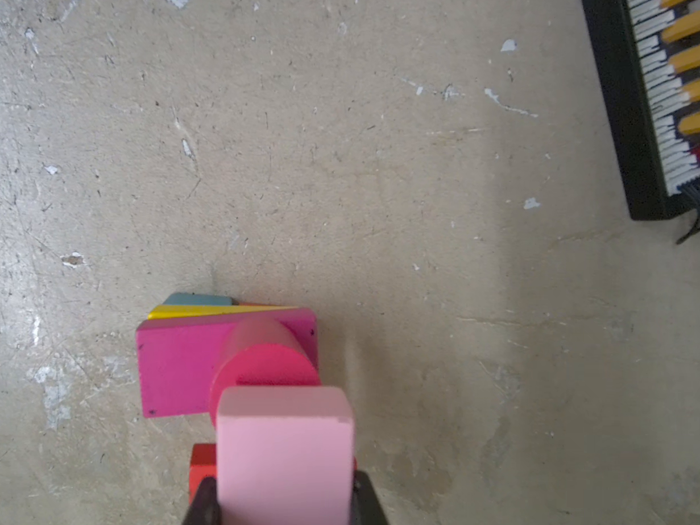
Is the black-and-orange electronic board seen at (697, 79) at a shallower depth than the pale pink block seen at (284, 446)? no
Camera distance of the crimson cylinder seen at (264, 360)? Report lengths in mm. 94 millimeters, roughly.
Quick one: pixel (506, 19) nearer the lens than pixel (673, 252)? yes
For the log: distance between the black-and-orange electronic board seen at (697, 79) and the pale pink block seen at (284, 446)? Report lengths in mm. They're about 252 millimeters apart.
